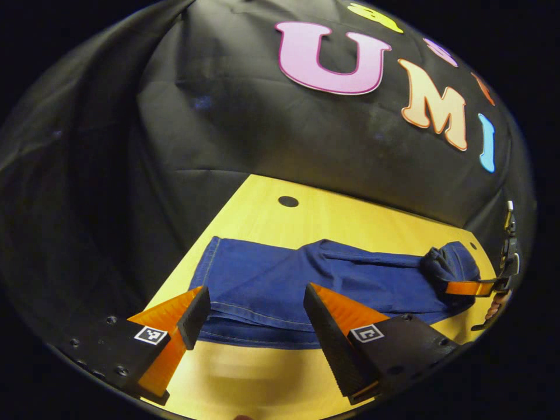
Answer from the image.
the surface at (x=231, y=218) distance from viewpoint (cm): 38.6
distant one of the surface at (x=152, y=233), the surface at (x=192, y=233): surface at (x=192, y=233)
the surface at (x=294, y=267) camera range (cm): 27.2
